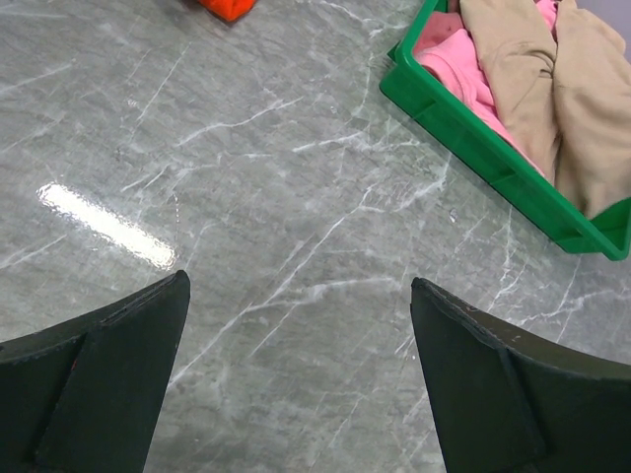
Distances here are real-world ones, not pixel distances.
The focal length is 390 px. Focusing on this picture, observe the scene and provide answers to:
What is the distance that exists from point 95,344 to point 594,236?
51.2 centimetres

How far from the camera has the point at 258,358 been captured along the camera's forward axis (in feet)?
1.022

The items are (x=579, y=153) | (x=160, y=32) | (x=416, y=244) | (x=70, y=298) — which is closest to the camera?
(x=70, y=298)

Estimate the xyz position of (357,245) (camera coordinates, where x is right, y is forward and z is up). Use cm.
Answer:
(4.1, 36.9, -0.7)

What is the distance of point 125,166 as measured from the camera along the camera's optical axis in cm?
29.3

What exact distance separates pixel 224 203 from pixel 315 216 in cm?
8.3

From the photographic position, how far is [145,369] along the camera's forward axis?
0.112 m

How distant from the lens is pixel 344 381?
1.115 feet

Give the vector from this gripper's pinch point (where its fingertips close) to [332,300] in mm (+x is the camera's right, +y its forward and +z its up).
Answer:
(23, 199, -37)

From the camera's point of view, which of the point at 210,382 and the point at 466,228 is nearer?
the point at 210,382

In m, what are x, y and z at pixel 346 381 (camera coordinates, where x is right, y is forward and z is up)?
(0.029, 0.341, -0.126)

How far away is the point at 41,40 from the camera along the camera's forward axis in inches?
11.11

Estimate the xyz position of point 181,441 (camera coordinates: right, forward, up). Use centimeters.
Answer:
(-9.6, 27.8, -14.7)

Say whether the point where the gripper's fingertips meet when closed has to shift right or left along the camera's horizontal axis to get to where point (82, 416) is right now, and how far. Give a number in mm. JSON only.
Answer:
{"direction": "left", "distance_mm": 44}

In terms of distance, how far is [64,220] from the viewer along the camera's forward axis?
26.9cm

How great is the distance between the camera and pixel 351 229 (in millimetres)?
369

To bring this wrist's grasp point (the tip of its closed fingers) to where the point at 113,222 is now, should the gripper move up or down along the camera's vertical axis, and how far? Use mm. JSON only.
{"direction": "up", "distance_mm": 30}

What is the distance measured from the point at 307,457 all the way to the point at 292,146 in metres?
0.269

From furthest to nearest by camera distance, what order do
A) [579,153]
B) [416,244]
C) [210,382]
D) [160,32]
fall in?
[579,153] → [416,244] → [160,32] → [210,382]

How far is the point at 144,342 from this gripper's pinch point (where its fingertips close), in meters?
0.059

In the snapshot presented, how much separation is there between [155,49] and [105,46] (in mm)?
37

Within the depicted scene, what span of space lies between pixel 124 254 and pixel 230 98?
16.1 cm

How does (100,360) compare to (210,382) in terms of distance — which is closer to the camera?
(100,360)

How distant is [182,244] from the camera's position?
301 mm

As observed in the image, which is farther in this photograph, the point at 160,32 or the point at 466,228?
the point at 466,228

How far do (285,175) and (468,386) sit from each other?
0.280 metres

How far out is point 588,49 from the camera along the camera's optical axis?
0.417m
